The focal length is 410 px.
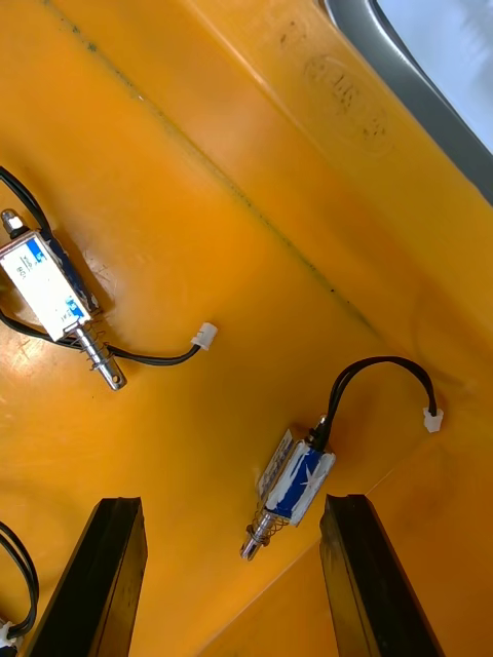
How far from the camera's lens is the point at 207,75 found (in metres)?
0.075

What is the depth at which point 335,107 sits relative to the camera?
0.065 meters

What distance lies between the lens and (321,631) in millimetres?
130

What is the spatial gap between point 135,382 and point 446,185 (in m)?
0.109

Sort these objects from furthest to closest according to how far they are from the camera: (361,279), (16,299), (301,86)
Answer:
(16,299)
(361,279)
(301,86)

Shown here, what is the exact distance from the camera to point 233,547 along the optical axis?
0.152 metres

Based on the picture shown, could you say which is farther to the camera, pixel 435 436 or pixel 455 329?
pixel 435 436

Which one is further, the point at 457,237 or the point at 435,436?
the point at 435,436

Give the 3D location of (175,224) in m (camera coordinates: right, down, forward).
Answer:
(-0.020, -0.030, 0.130)

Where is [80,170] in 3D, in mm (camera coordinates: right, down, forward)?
(-48, -46, 125)

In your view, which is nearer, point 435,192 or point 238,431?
point 435,192

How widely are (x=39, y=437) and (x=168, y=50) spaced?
0.125 meters

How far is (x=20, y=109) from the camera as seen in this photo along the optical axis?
12.0cm

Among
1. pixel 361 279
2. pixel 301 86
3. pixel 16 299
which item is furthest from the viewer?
pixel 16 299

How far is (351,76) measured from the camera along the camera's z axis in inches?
2.53

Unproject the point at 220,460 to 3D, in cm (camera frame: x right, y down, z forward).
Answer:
(-0.6, 5.1, 14.5)

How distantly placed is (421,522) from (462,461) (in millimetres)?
24

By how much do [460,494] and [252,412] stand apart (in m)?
0.071

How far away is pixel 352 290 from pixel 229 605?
131mm

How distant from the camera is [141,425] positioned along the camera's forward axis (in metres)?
0.141

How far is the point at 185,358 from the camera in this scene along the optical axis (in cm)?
13.2

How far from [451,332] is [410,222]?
0.032 metres

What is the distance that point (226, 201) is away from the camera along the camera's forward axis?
130mm
